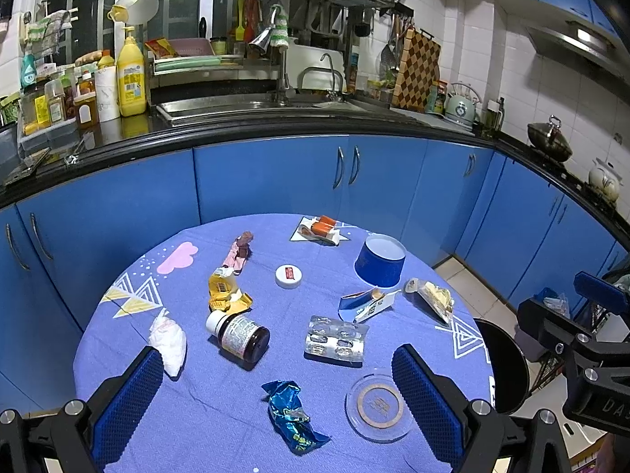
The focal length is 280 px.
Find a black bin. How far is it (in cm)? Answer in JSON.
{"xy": [503, 368], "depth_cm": 42.5}
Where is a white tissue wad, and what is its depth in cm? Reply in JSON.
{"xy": [169, 340], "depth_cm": 29.3}
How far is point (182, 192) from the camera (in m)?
0.508
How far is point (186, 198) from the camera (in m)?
0.520
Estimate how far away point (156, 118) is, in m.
0.534
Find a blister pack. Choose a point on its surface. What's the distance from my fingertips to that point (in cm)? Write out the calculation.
Where the fingertips would meet: at (276, 347), depth ~ 13.1 cm
Blister pack: at (336, 340), depth ~ 33.6 cm
Forward = object depth - fingertip depth = 33.6 - 13.1 = 20.5 cm
Right of the fingertips ~ 7.4 cm
Down from the fingertips ~ 4.7 cm
Total distance = sqrt(forward**2 + right**2 + down**2) = sqrt(20.5**2 + 7.4**2 + 4.7**2) = 22.3 cm
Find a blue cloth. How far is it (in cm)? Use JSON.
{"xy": [205, 462], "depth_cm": 21.7}
